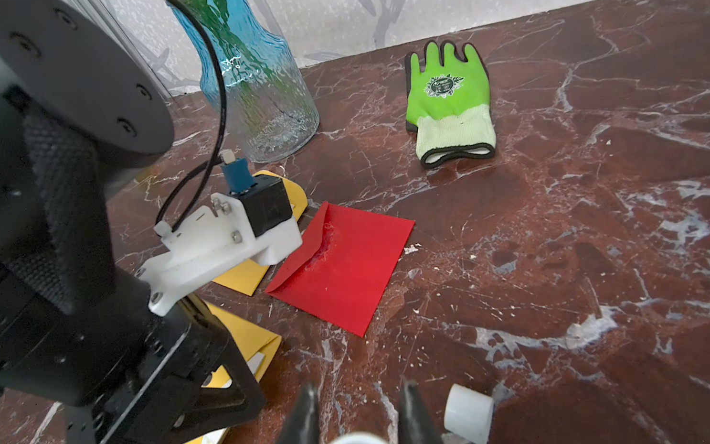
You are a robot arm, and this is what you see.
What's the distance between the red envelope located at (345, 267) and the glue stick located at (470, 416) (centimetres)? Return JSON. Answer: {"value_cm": 14.9}
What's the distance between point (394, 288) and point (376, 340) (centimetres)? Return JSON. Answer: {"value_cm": 4.2}
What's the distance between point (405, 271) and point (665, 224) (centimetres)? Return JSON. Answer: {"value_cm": 18.7}
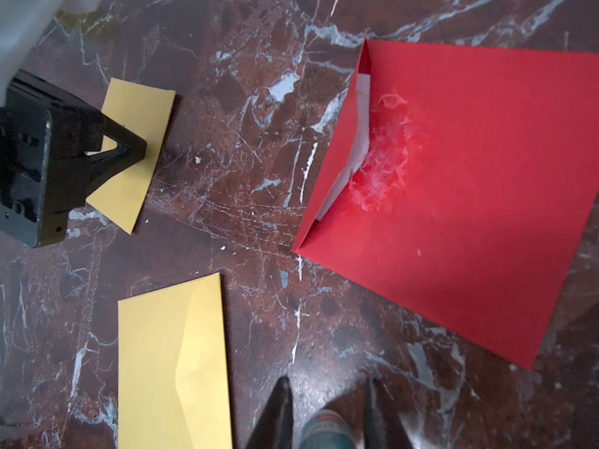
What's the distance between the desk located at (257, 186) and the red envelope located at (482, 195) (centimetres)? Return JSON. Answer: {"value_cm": 12.1}
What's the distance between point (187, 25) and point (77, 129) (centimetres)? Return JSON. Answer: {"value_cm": 14.5}
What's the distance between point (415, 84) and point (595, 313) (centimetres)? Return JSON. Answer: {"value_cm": 10.9}
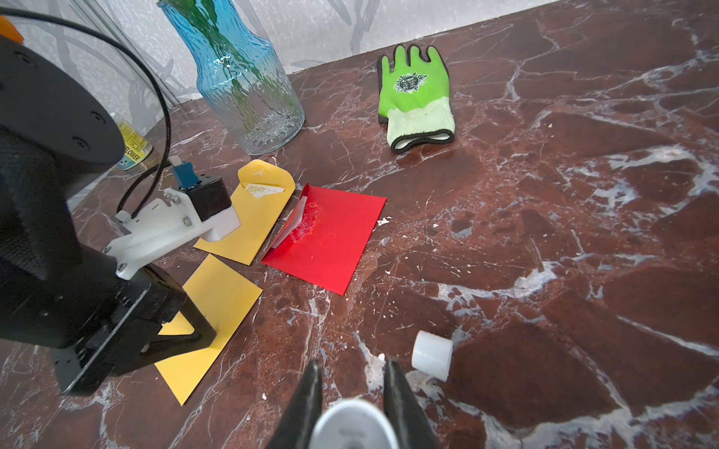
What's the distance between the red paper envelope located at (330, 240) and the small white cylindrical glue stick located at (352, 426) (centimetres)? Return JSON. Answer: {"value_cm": 20.7}
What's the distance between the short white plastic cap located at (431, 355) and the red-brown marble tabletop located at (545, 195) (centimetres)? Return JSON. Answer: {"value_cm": 16.8}
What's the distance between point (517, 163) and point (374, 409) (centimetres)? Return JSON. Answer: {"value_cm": 26.2}
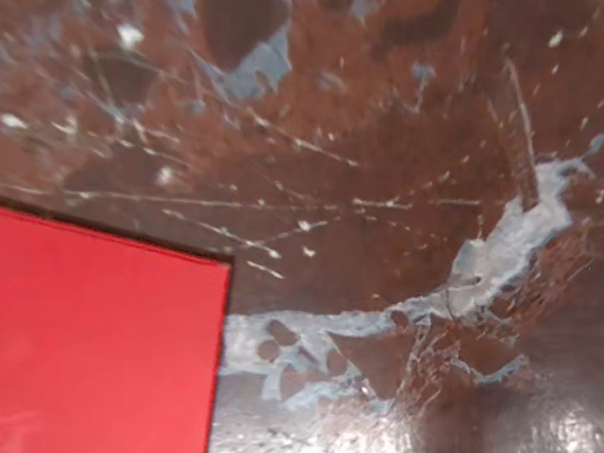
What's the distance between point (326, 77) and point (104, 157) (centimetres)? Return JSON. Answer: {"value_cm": 4.9}
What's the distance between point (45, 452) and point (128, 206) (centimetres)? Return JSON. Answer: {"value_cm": 6.0}
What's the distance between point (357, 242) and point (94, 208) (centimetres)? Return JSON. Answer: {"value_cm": 5.6}
